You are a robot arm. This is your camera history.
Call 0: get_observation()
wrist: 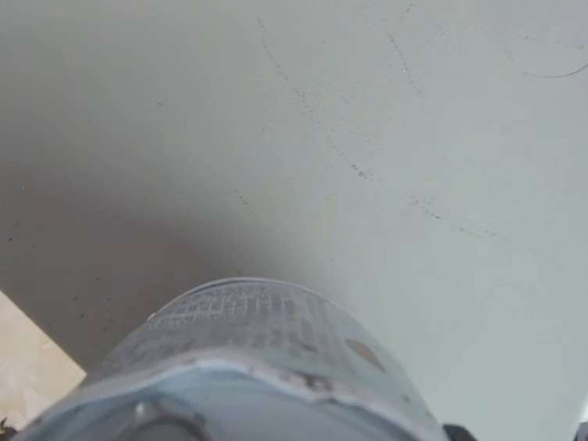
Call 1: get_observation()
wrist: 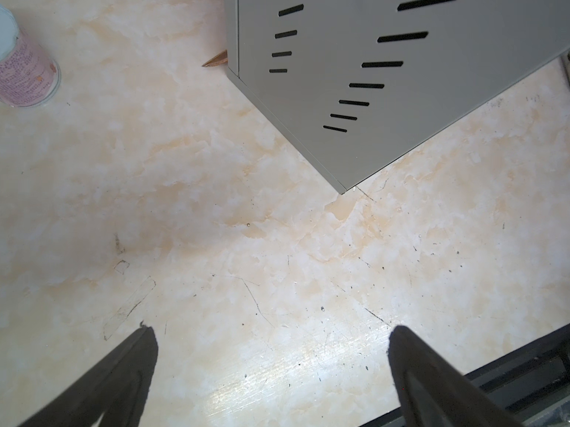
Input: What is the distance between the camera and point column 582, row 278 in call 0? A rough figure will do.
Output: Roughly 7 inches from the viewpoint.
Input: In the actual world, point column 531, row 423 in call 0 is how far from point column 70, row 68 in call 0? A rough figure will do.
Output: I'd say 6 inches.
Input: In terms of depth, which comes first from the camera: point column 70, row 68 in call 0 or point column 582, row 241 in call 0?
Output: Point column 70, row 68 in call 0 is nearer.
